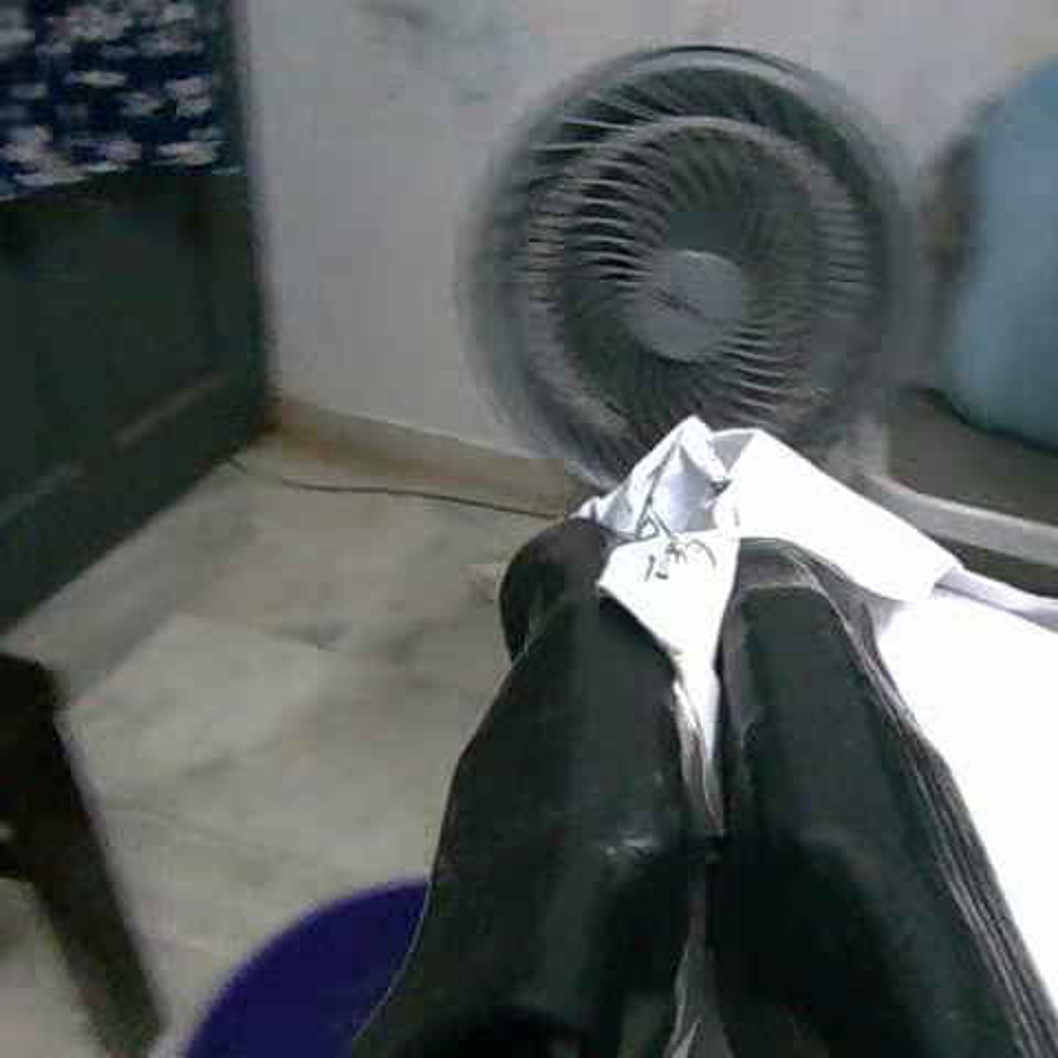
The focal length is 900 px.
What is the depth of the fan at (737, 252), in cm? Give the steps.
Physical size ≈ 25.0 cm
Edges: (469, 289), (912, 229)
Size in the image = √((912 - 469)² + (289 - 229)²) = 447 px
Depth = focal length · physical size / size in the image = 900 · 25.0 / 447 = 50.3 cm
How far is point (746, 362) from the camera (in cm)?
52.3
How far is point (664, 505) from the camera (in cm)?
9.3
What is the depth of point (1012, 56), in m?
1.03
